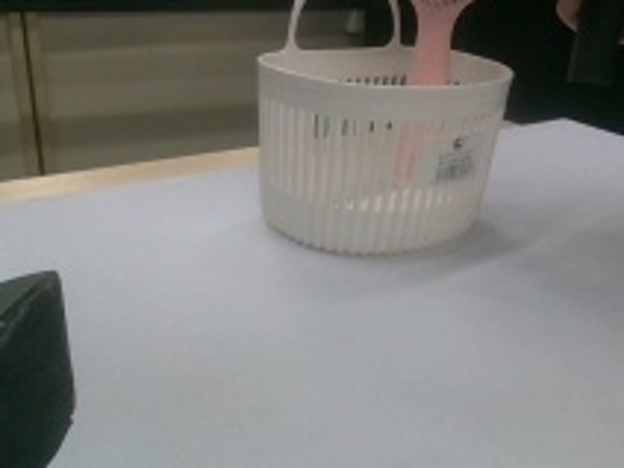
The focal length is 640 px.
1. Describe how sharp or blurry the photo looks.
Slightly blurry and soft
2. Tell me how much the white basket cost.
I can't tell the basket's price from this photo.
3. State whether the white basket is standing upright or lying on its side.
Standing upright
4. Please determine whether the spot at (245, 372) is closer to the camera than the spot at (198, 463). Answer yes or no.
no
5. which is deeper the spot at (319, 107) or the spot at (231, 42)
spot at (231, 42)
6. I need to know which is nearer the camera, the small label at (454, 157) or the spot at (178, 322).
spot at (178, 322)
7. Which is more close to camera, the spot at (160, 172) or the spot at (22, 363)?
spot at (22, 363)
